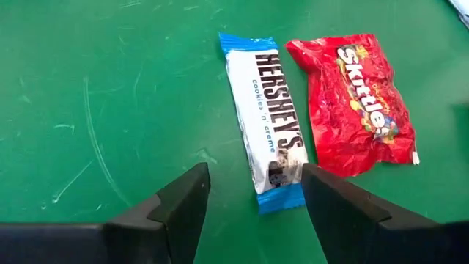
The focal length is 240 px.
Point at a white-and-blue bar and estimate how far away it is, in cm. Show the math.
Location: (267, 121)
Edges: (250, 39), (289, 208)
Size in pixels = sqrt((289 - 250)**2 + (208 - 39)**2) = 173 px
Actual size ~ 8.8 cm
Distance = focal length * actual size / size in pixels = 240 * 8.8 / 173 = 12.2 cm
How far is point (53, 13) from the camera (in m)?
0.106
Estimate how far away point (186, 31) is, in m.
0.120
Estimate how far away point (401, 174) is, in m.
0.131
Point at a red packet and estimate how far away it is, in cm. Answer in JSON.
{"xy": [355, 103], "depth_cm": 12.5}
